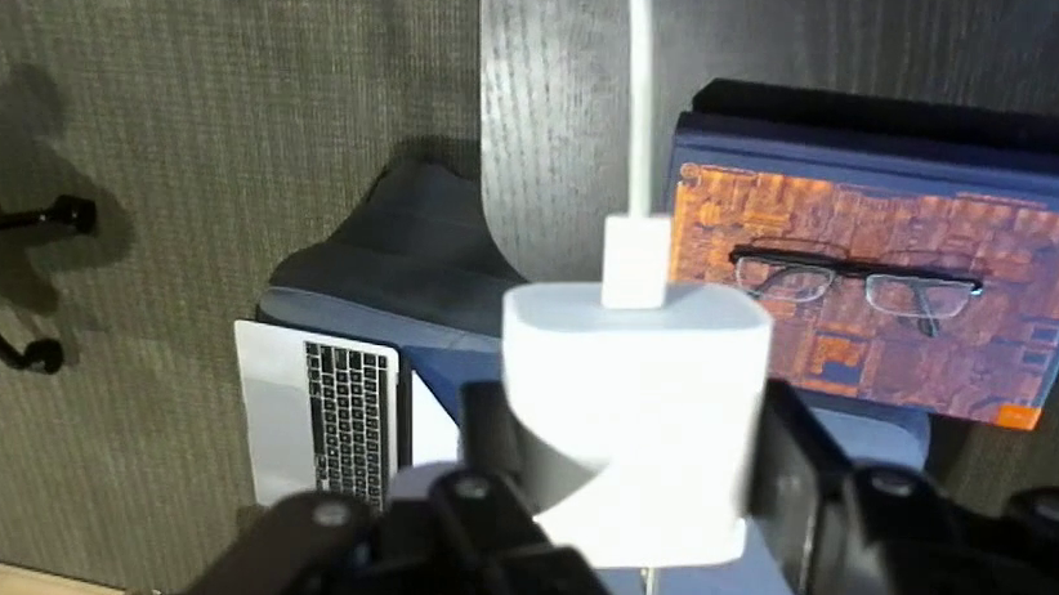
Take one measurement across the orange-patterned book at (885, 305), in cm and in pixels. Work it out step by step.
True size ≈ 15.8 cm
Edges: (873, 399), (908, 141)
Apparent size = sqrt((908 - 873)^2 + (399 - 141)^2) = 260 px
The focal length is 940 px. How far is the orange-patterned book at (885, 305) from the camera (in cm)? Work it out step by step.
Distance from the camera = focal length * true size / apparent size = 940 * 15.8 / 260 = 57.1 cm
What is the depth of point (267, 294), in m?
1.137
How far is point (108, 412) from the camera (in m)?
1.950
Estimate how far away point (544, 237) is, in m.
0.657
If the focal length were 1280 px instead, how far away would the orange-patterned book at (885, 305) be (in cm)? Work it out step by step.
Distance from the camera = focal length * true size / apparent size = 1280 * 15.8 / 260 = 77.8 cm
